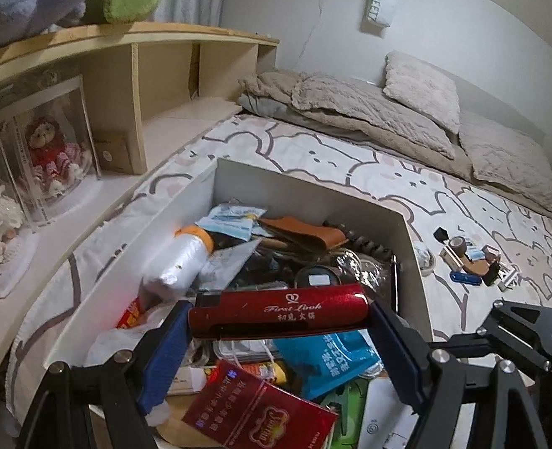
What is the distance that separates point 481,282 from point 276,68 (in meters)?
1.278

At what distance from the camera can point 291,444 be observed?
0.116m

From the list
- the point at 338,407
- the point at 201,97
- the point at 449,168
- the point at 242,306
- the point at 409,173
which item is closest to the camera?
the point at 242,306

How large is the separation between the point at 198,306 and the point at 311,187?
0.816 feet

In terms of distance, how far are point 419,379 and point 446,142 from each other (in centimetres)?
107.4

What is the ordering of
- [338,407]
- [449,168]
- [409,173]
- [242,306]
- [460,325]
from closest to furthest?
[242,306] → [338,407] → [460,325] → [409,173] → [449,168]

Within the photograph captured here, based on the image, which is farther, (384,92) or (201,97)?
(201,97)

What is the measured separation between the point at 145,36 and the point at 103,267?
1.196 feet

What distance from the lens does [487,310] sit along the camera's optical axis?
0.333 meters

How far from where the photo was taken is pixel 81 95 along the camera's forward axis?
289 mm

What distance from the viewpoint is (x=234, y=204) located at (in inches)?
13.95

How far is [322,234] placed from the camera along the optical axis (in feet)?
0.851

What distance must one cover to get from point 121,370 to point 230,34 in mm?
782

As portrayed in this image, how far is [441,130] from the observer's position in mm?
873

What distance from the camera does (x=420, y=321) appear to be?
19.4cm

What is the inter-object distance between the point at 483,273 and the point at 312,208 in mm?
407

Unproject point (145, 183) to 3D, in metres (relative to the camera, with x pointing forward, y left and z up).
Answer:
(0.424, 0.240, 0.077)

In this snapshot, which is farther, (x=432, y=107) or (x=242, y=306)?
(x=432, y=107)

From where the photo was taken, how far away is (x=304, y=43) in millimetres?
1054

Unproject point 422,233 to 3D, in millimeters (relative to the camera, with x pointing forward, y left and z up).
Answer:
(507, -326, -16)

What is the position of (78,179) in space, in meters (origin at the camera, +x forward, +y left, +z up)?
(0.352, 0.349, 0.084)

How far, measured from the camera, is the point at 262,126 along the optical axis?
0.770m

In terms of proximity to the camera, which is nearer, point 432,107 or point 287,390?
point 287,390
